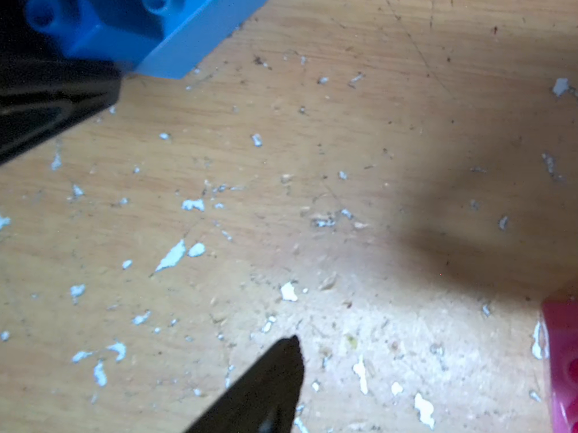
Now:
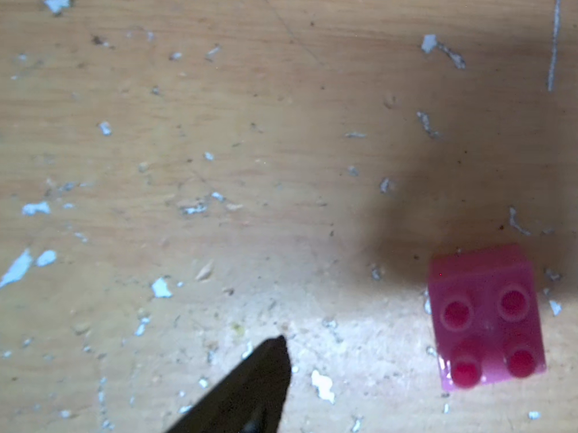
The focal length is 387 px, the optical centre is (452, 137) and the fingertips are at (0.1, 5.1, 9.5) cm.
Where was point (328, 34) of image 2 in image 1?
[462, 70]
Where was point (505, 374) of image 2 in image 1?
out of view
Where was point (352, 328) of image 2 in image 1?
[457, 359]
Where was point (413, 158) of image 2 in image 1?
[534, 198]
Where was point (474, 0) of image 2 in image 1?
out of view
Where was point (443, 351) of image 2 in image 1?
[560, 403]
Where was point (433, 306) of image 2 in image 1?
[549, 354]
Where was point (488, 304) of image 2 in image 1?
out of view
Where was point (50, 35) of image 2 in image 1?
[220, 53]
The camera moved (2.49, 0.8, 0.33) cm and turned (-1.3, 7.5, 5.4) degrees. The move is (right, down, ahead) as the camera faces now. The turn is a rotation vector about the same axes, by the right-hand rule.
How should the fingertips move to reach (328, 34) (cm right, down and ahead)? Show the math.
In image 1: (462, 70)
Lens distortion: small
Without the rotation = (462, 70) rotated by (1.3, -7.5, -5.4) degrees = (404, 62)
Shift in x = 404 − 328 = 76 px
Pixels from centre = 404 − 452 = -48 px
Depth = (focal length × move right − pixels from centre × move ahead) ÷ shift = (387 × 2.49 − (-48) × 0.33) ÷ 76 = (963.63 − (-15.84)) ÷ 76 = 979.47 ÷ 76 = 12.9 cm
Right of the camera ≈ -4.1 cm
Down from the camera ≈ -3.2 cm
From the fingertips = (right, down, depth) − fingertips = (-4.1, -3.2, 12.9) − (0.1, 5.1, 9.5) = (-4.2, -8.3, 3.4) cm
Between the fingers? no
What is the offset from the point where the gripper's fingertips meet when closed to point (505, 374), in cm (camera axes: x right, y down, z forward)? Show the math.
In image 1: out of view, so can't triangulate
Estimated depth ≈ 11.3 cm
Right of the camera ≈ 1.5 cm
Down from the camera ≈ 6.5 cm
From the fingertips = (right, down, depth) − fingertips = (1.5, 6.5, 11.3) − (0.1, 5.1, 9.5) = (1.4, 1.4, 1.8) cm
Between the fingers? no
